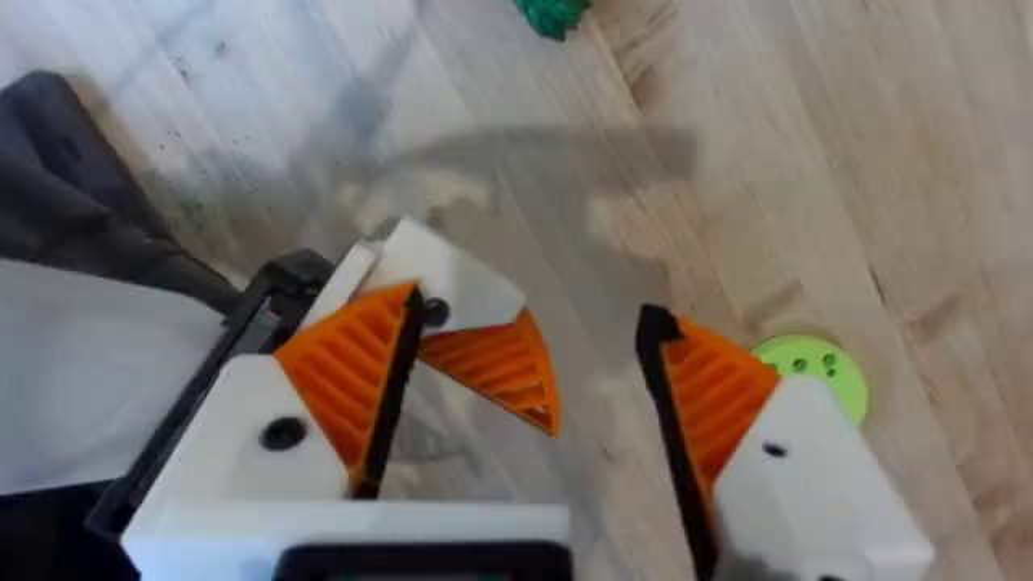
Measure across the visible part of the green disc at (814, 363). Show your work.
Physical span ≈ 7.1 cm
Endpoints: (774, 337), (867, 399)
Apparent span = √((867 − 774)² + (399 − 337)²) = 112 px
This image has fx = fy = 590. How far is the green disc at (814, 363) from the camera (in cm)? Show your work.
Depth = focal length × physical span ÷ apparent span = 590 × 7.1 ÷ 112 = 37.4 cm
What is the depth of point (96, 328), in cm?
15.7
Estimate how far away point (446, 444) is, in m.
0.40
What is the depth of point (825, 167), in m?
0.37
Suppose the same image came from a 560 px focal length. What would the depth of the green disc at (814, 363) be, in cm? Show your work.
Depth = focal length × physical span ÷ apparent span = 560 × 7.1 ÷ 112 = 35.5 cm
